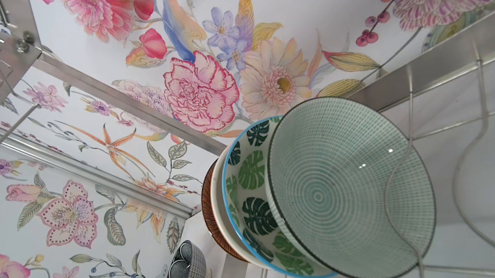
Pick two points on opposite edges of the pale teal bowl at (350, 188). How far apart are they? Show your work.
Actual size ≈ 11.0 cm
Opposite edges: (270, 141), (433, 237)
Apparent size = √((433 - 270)² + (237 - 141)²) = 189 px
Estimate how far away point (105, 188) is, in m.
0.733
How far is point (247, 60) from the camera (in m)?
0.336
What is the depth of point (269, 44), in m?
0.310
